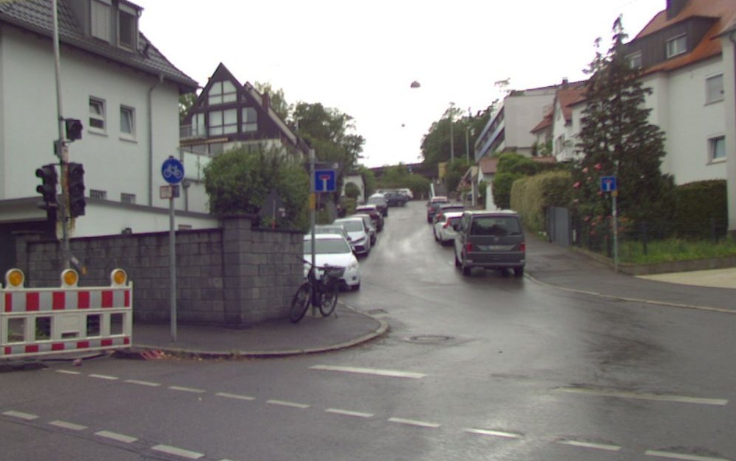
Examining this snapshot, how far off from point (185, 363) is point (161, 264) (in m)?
4.03

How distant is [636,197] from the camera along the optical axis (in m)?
30.8

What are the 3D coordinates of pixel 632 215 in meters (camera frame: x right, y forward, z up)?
(9.07, 27.57, 0.50)

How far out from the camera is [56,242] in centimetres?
1468

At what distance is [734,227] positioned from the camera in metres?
29.7

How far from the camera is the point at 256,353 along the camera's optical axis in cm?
1020

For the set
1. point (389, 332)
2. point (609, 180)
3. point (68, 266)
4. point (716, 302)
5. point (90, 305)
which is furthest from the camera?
point (609, 180)

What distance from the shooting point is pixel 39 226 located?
57.1 feet

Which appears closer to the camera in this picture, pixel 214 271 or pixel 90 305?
pixel 90 305

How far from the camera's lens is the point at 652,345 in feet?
34.8

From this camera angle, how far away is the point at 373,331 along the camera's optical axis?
12294mm

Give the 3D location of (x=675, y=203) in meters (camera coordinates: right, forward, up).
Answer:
(10.75, 28.38, 0.91)

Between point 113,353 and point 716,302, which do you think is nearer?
point 113,353

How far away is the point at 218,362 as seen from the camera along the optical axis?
31.6 ft

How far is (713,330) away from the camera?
38.8ft

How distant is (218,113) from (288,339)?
56.6 m

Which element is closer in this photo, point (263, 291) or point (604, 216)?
point (263, 291)

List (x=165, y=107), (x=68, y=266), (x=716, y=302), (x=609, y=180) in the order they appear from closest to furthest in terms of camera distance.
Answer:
(x=68, y=266), (x=716, y=302), (x=609, y=180), (x=165, y=107)

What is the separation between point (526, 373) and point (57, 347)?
6147mm

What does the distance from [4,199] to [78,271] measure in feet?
19.6

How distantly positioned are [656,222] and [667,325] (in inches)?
636

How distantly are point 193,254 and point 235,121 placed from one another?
172 ft

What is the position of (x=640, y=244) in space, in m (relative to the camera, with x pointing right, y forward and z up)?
(8.29, 24.52, -0.46)
